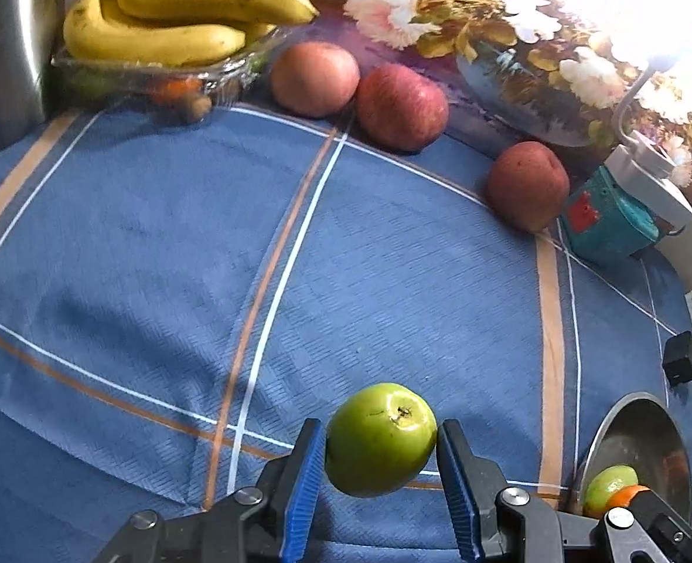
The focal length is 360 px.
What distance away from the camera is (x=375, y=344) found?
0.20 meters

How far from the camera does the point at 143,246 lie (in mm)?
187

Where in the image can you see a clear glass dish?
[154, 74]

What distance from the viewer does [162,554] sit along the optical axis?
5.3 centimetres

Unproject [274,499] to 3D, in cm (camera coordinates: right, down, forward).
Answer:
(-1.8, 5.0, 7.1)

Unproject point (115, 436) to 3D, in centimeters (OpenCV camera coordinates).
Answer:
(-11.4, 6.9, 13.6)

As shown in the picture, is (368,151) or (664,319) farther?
(664,319)

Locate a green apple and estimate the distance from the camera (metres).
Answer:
[381,440], 0.103 metres

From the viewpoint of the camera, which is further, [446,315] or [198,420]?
[446,315]

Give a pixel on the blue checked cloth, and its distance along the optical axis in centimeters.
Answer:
(137, 272), 17.8 centimeters

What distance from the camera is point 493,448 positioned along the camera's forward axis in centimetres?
18.9

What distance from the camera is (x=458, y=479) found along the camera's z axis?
0.256ft

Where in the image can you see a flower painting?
[489, 9]

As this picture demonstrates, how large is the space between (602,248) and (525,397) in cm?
20.5

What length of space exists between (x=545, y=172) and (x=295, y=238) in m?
0.21

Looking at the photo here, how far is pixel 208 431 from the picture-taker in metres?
0.15

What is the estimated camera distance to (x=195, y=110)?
0.23 meters

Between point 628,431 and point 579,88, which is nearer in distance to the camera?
point 628,431

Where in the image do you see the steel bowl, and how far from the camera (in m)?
(646, 429), 0.230 m

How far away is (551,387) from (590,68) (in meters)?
0.30

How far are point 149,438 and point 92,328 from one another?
0.07 m

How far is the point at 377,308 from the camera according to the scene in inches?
8.41
